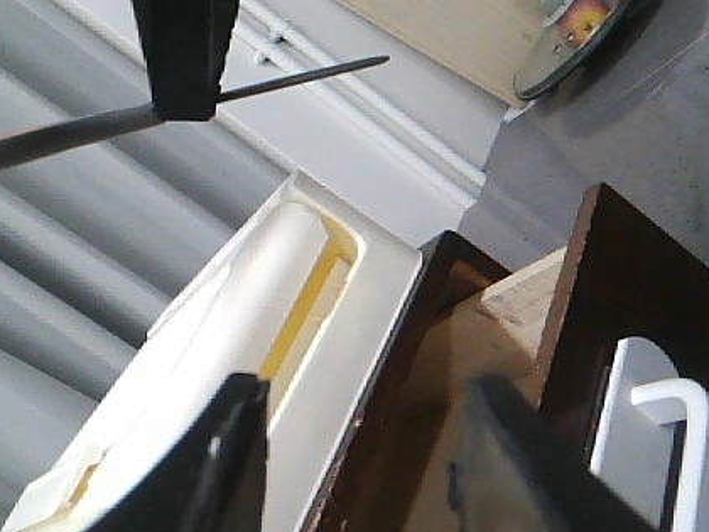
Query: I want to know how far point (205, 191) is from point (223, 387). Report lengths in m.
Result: 0.923 metres.
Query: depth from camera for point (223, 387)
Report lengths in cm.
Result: 10.9 centimetres.
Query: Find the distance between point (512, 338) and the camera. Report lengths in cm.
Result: 39.7 centimetres.
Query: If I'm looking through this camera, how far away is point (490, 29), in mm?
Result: 1246 millimetres.
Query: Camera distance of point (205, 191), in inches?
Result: 39.8 inches.
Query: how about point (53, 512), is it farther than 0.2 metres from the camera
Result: Yes.
